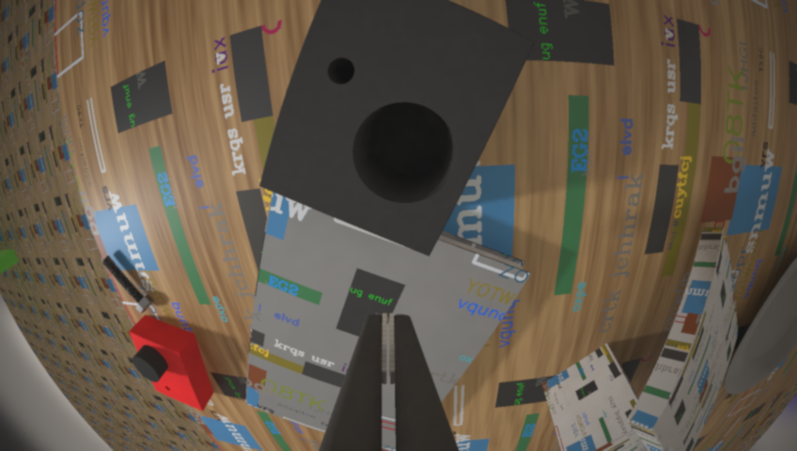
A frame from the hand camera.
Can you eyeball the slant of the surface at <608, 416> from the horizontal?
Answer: around 90°
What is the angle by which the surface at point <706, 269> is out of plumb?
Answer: around 0°
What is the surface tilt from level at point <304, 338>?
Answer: around 0°
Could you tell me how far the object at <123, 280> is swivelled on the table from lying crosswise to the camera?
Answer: around 49°
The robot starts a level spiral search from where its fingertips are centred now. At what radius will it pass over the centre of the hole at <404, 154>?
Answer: around 0.06 metres
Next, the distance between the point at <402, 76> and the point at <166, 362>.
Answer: around 0.23 metres
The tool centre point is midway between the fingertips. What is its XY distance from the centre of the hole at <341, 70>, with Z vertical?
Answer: around 0.08 metres
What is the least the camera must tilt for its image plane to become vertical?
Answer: around 66°
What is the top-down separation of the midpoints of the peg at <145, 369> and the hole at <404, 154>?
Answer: around 0.23 metres
